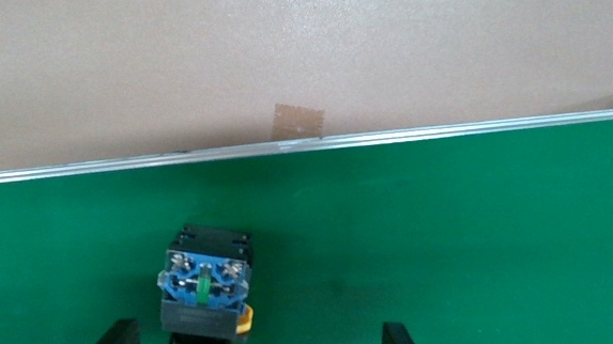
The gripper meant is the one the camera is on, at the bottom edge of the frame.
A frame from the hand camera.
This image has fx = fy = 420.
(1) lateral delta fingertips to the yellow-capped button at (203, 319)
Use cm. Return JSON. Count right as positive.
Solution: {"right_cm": -2.3}
